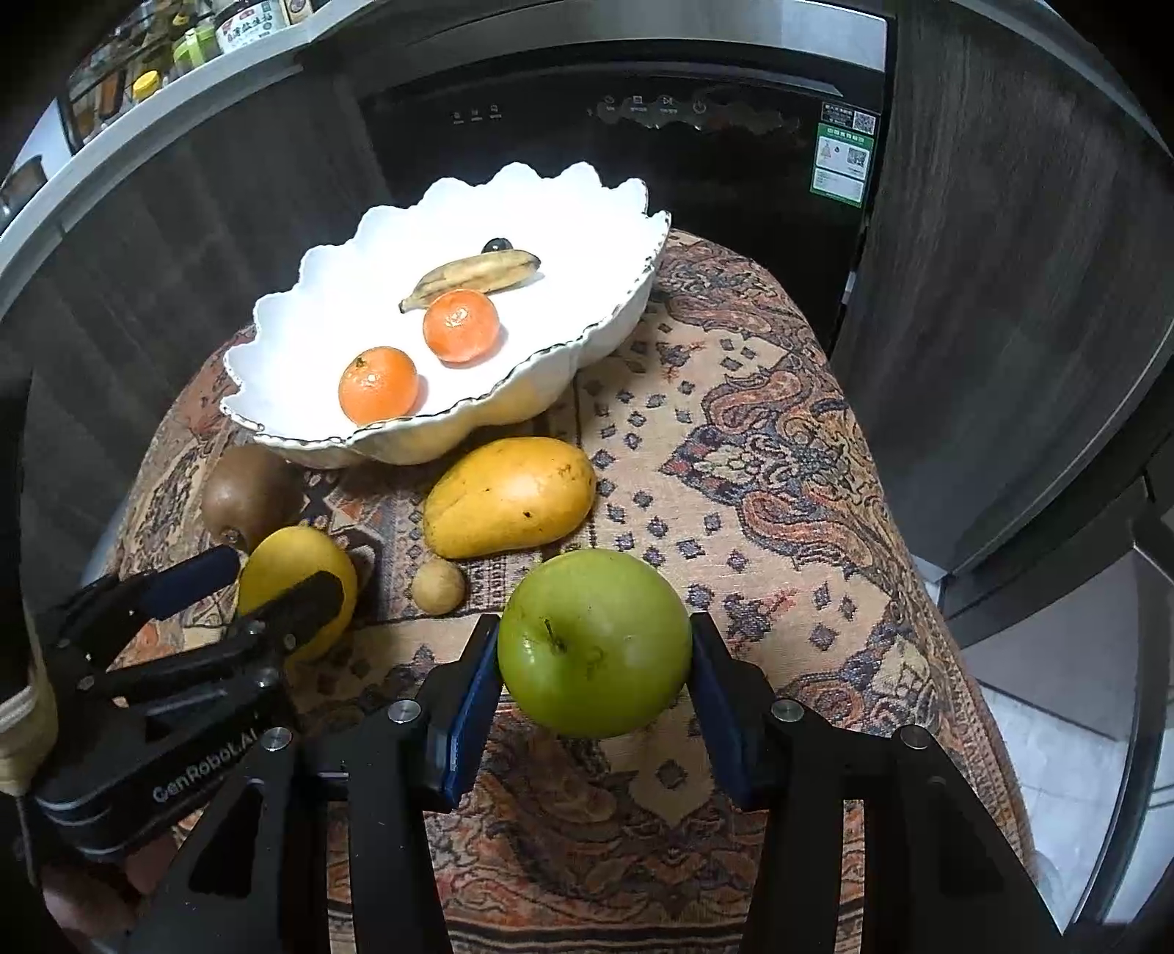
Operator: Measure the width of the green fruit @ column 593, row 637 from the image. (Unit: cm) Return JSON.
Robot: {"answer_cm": 4.4}
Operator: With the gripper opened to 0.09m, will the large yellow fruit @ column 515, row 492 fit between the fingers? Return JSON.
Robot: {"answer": true}
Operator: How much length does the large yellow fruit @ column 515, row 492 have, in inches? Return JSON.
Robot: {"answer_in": 2.9}
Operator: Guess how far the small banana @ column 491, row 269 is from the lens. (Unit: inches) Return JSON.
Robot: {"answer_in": 10.6}
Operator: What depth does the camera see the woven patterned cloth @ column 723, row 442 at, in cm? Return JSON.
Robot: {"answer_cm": 20.9}
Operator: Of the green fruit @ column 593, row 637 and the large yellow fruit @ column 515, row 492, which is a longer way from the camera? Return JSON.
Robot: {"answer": "large yellow fruit"}
